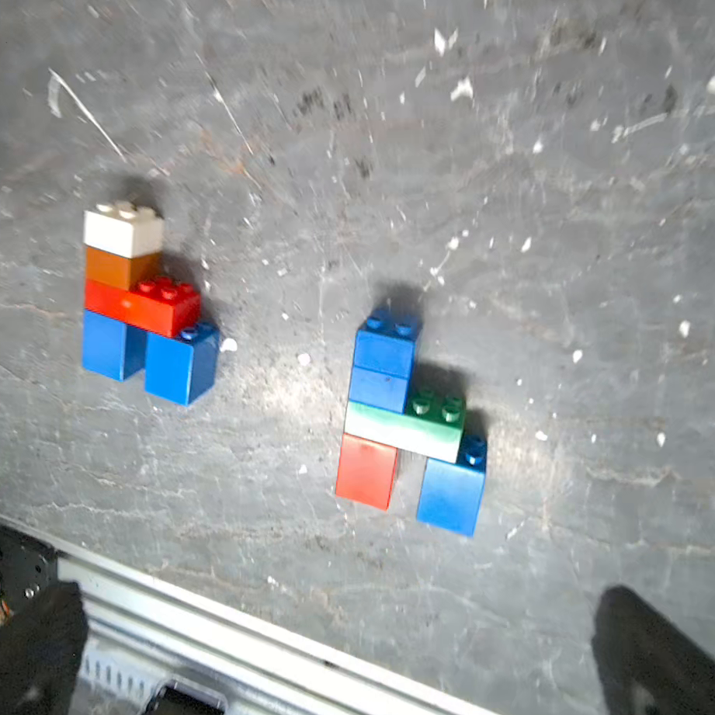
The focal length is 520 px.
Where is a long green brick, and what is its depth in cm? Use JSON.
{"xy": [422, 432], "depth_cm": 28.0}
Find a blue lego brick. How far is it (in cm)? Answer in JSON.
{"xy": [179, 357], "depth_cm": 31.4}
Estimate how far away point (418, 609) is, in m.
0.344
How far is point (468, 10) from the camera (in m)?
0.254
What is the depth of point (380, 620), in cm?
35.5
